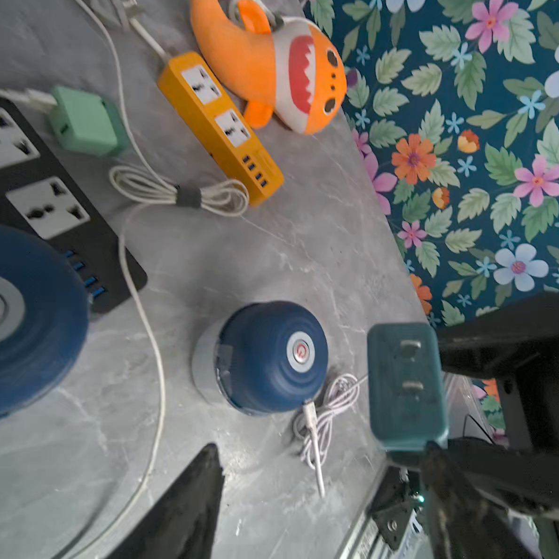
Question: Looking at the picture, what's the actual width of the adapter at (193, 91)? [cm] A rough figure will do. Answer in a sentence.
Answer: In reality, the adapter at (193, 91) is 6 centimetres wide.

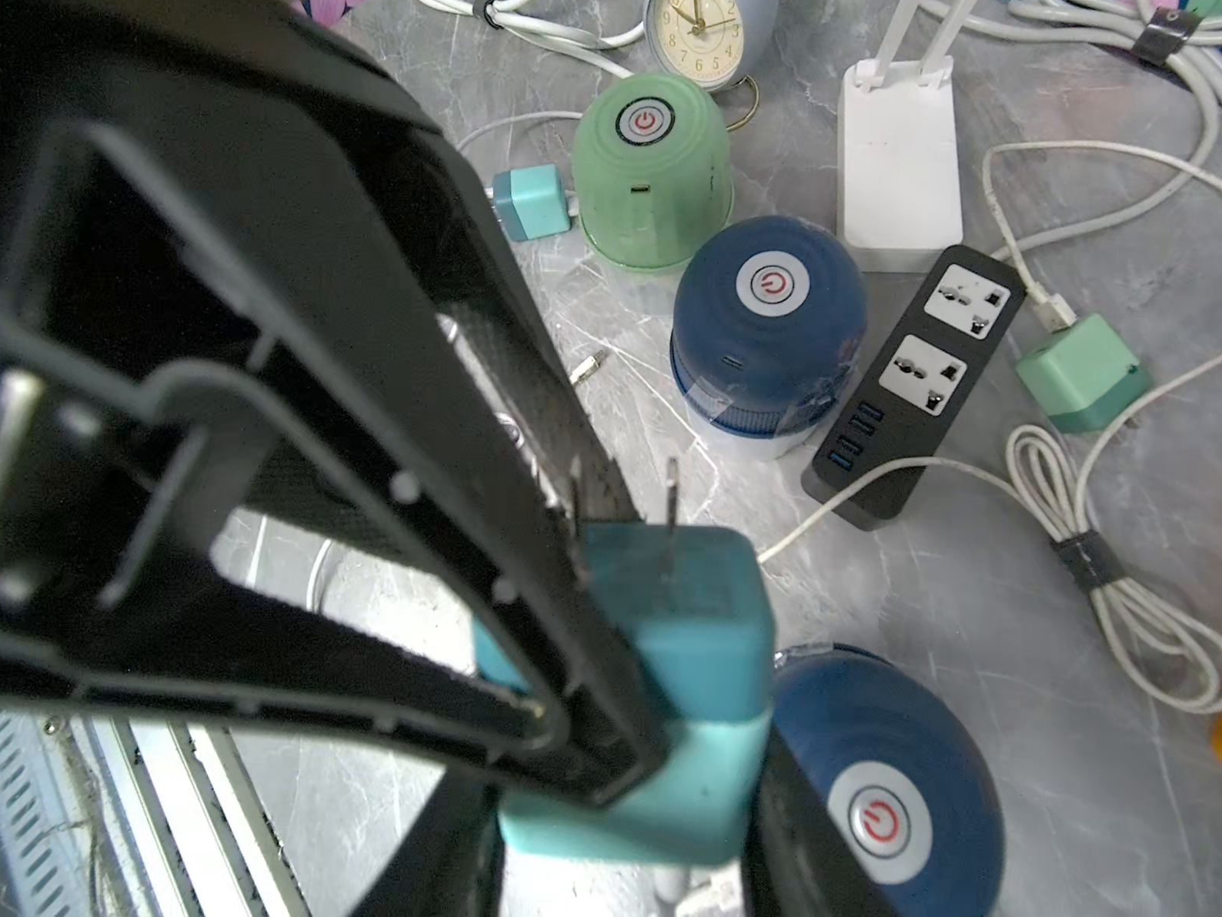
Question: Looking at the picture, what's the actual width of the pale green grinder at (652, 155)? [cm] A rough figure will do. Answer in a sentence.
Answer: In reality, the pale green grinder at (652, 155) is 8 centimetres wide.

